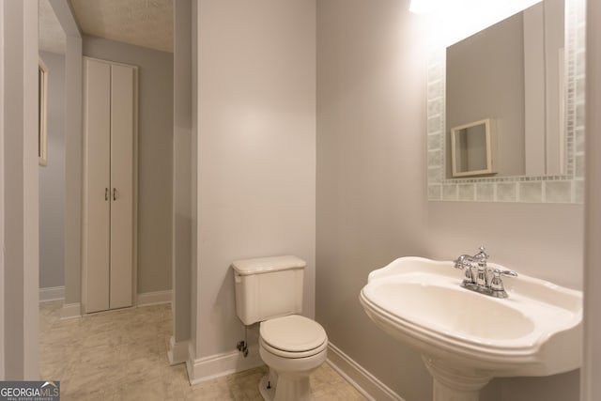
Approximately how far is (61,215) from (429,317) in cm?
369

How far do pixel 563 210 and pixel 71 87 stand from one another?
11.8ft

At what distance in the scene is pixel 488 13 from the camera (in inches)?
41.4

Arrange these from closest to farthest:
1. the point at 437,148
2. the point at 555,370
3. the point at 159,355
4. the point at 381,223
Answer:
the point at 555,370 < the point at 437,148 < the point at 381,223 < the point at 159,355

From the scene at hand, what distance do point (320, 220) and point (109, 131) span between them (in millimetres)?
2291

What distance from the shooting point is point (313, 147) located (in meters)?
2.09

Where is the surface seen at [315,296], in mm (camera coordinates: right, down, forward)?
(118, 731, 2105)

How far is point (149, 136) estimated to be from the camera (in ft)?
9.64

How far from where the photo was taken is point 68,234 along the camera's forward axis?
2.59 m

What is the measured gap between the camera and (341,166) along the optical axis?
6.00 ft

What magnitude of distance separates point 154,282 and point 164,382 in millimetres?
1512

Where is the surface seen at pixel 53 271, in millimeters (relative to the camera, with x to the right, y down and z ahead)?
(-2714, 783, 3025)

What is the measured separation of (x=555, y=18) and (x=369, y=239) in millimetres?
1161

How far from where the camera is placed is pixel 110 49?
9.16 feet

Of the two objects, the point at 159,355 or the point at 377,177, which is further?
the point at 159,355

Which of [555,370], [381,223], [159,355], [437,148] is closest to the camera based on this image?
[555,370]

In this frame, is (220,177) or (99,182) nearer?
(220,177)

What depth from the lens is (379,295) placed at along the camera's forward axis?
1021 millimetres

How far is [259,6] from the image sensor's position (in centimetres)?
189

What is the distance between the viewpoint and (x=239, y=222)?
1844 mm

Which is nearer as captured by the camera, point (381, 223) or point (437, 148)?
point (437, 148)

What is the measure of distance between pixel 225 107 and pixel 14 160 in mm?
1321

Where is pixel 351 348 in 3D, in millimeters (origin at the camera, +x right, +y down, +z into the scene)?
(322, 935, 1737)
